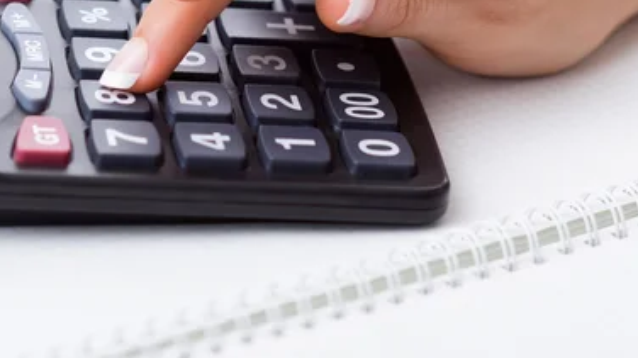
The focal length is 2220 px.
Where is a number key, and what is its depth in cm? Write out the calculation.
Position in the image: (377, 153)
Edge pixels: (340, 145), (413, 163)
Span in pixels = sqrt((413 - 340)**2 + (163 - 145)**2) = 75 px
True span ~ 1.7 cm
Distance = focal length * true span / span in pixels = 2220 * 1.7 / 75 = 50.3 cm
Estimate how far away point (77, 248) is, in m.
0.47
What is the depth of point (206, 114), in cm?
49.5
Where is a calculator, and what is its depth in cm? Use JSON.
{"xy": [85, 141], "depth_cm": 48.1}
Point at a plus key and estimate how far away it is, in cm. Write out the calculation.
Position in the image: (275, 29)
Edge pixels: (218, 24), (352, 38)
Span in pixels = sqrt((352 - 218)**2 + (38 - 24)**2) = 135 px
True span ~ 3.3 cm
Distance = focal length * true span / span in pixels = 2220 * 3.3 / 135 = 54.3 cm
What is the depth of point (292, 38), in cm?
54.1
